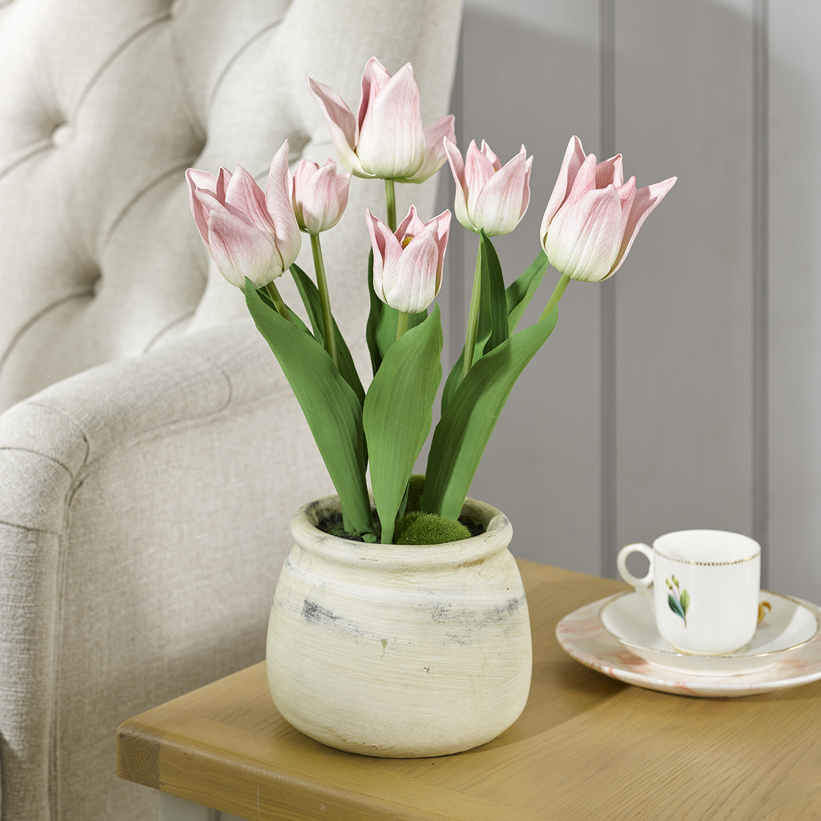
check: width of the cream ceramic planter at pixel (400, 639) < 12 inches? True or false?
True
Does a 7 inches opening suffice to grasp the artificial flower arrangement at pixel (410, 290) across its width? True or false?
False
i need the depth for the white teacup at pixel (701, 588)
34.5 inches
